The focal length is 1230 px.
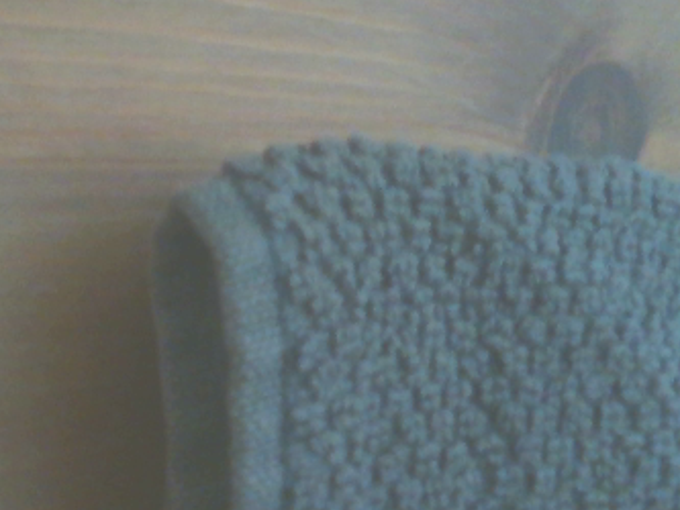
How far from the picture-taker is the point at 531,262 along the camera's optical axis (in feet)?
0.53

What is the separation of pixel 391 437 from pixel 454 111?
61 mm

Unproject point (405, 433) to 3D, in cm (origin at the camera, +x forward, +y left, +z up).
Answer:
(14.8, -0.8, -2.1)

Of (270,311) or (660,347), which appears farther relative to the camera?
(660,347)

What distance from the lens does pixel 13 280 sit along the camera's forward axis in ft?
0.47

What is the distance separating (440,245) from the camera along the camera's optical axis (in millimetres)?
153

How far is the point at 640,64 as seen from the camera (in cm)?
21.7

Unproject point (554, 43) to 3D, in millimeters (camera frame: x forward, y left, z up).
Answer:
(205, -35, 34)

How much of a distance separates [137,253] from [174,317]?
1.8 centimetres

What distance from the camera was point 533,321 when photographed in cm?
16.0

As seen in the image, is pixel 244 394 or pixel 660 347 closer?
pixel 244 394

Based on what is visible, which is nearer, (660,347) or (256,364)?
(256,364)

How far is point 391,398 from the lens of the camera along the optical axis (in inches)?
5.79

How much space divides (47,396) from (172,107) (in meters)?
0.04

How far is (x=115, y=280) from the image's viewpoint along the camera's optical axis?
0.497 feet

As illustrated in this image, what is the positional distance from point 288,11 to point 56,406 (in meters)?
0.06

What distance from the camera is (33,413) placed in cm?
14.3

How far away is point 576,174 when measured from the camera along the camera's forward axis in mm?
171

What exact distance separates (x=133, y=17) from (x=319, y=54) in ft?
0.10

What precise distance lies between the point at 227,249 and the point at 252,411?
18mm

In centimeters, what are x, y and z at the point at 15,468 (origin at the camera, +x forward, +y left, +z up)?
(14.1, 3.8, -2.5)
